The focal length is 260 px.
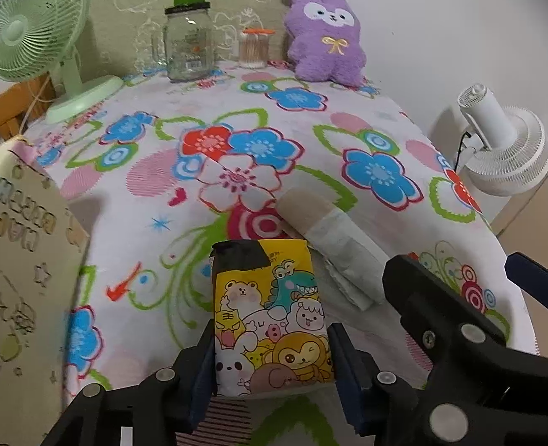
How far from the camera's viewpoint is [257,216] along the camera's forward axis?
7.05 inches

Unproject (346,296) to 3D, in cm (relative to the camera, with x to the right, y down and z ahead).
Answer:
(4.3, 4.2, 14.1)

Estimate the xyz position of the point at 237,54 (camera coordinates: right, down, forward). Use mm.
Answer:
(-74, -355, 451)

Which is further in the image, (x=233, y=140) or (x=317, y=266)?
(x=233, y=140)

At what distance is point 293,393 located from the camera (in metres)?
0.088

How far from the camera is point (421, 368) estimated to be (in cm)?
11.5

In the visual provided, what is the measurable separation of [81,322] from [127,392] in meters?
0.090

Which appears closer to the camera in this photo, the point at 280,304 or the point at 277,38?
the point at 280,304

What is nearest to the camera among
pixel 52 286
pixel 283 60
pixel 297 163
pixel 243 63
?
pixel 52 286

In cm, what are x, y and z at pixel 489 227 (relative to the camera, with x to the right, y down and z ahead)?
(22.5, -0.5, 20.1)

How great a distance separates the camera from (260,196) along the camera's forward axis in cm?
19.2

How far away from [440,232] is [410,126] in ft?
0.677

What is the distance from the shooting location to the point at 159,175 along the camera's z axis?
0.205 meters

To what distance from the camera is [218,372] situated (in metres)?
0.086

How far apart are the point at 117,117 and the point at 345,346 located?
37.6cm

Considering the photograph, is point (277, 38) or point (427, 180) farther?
point (277, 38)

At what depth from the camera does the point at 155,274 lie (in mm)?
146

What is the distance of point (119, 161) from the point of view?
221 mm

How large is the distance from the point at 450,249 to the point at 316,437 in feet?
0.563

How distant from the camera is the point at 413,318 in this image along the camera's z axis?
0.063 m

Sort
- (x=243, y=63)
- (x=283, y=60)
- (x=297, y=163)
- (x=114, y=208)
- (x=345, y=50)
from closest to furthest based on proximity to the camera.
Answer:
1. (x=114, y=208)
2. (x=297, y=163)
3. (x=345, y=50)
4. (x=243, y=63)
5. (x=283, y=60)

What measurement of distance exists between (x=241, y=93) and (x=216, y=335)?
0.329 metres

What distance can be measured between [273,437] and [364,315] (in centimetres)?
8.5
